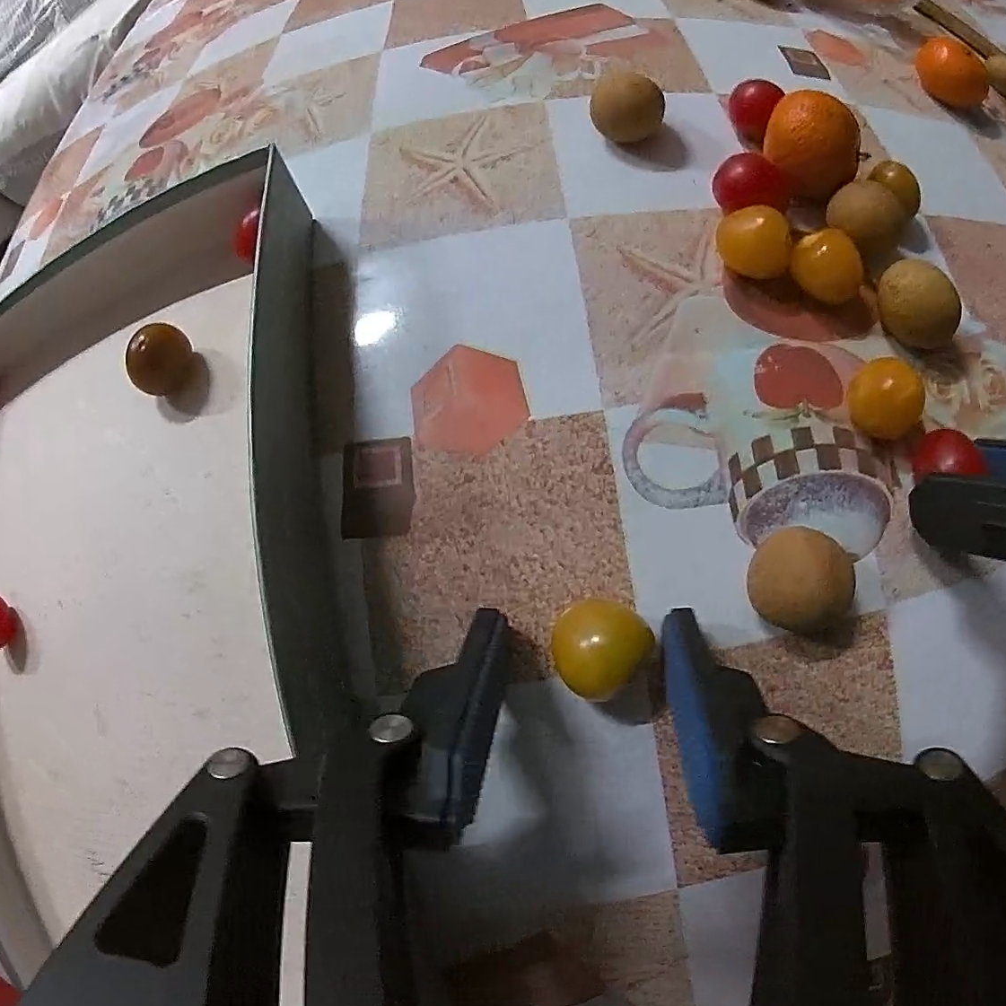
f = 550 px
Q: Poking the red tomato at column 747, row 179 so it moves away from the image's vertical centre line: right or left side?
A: left
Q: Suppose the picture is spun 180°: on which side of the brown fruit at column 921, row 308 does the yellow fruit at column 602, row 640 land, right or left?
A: right
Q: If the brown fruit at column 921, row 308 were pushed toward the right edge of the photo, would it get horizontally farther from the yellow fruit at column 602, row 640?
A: yes
